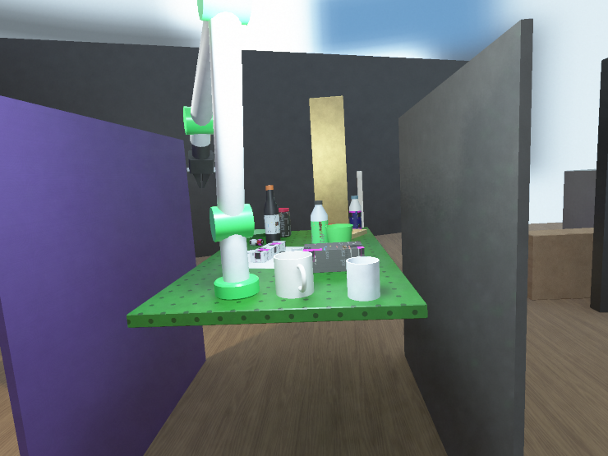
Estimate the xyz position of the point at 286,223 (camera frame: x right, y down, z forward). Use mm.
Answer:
(-77, -21, 1563)

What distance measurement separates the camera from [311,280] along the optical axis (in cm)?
79.5

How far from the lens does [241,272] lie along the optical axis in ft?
2.633

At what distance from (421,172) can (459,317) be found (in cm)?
54.2

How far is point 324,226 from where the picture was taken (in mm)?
1247

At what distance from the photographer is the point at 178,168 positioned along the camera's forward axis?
1.662 meters

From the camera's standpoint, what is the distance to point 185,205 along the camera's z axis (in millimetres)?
1717

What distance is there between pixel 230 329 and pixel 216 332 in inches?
3.35

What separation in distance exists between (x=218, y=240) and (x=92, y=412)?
2.174 ft

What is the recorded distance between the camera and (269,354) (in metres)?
1.909

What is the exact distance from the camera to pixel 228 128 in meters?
0.705

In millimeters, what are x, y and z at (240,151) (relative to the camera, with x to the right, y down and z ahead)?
(-130, -156, 736)

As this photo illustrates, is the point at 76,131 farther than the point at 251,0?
Yes

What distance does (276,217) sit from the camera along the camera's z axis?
4.686 ft

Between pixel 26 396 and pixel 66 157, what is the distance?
1.894 ft

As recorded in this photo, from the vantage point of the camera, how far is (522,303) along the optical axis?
675 millimetres

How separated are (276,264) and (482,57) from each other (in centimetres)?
62.0

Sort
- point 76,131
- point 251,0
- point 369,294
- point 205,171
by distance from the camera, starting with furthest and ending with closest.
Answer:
point 205,171 → point 76,131 → point 369,294 → point 251,0

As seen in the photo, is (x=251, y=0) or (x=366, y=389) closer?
(x=251, y=0)

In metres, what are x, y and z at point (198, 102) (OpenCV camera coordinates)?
(-0.268, -0.319, 0.914)

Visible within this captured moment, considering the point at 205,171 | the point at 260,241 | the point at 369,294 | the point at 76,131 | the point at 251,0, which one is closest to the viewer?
the point at 251,0

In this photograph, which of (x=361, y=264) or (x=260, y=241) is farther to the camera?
(x=260, y=241)

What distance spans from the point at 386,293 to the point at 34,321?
2.607 ft
